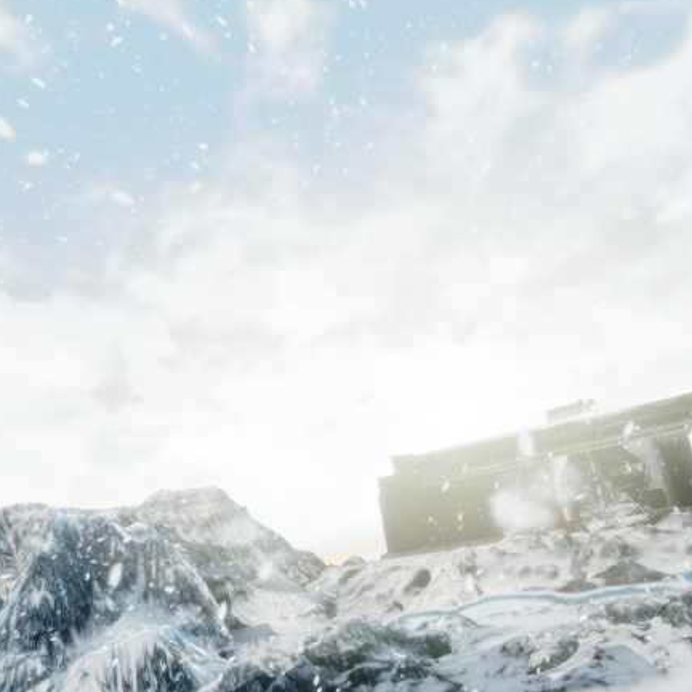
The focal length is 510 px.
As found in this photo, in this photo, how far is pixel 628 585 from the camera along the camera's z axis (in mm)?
12391

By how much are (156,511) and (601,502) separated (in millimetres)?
21578

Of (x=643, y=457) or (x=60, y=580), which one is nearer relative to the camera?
(x=60, y=580)

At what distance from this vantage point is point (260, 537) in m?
22.6

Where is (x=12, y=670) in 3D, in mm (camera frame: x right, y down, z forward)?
(-8127, 8115, 13152)

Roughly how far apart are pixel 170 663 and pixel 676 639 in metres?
10.6

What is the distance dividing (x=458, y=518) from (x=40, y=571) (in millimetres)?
15578

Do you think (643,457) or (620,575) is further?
(643,457)

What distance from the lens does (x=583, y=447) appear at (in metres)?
20.2

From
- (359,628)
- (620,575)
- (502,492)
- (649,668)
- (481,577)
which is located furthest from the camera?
(502,492)

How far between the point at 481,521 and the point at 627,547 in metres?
7.91

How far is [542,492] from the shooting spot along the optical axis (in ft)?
67.6

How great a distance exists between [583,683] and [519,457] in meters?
15.4

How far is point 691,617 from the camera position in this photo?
26.3 feet

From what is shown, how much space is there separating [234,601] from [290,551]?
5374 mm

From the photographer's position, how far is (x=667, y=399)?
67.9ft

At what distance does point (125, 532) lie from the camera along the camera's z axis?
790 inches

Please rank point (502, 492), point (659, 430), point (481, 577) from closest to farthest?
point (481, 577)
point (659, 430)
point (502, 492)

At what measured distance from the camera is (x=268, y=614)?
17157mm

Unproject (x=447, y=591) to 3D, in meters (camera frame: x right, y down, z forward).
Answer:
(3.22, 7.76, 15.23)

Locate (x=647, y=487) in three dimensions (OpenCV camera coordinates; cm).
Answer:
(1135, 543, 1776)

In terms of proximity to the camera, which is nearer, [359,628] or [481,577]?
[359,628]

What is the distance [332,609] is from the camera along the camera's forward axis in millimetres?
17307
